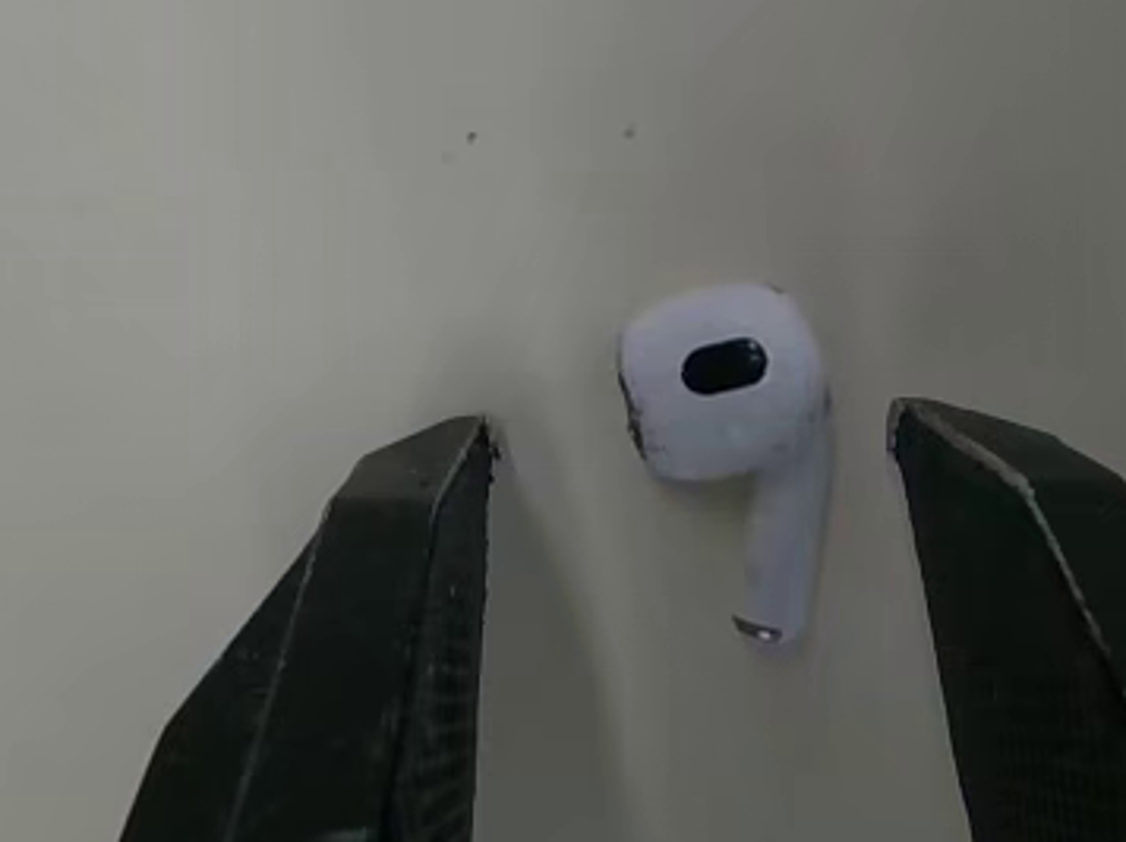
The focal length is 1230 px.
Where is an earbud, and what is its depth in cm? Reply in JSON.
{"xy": [723, 370], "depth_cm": 9.5}
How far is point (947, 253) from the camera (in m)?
0.101
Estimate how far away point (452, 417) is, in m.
0.100
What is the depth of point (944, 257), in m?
0.101
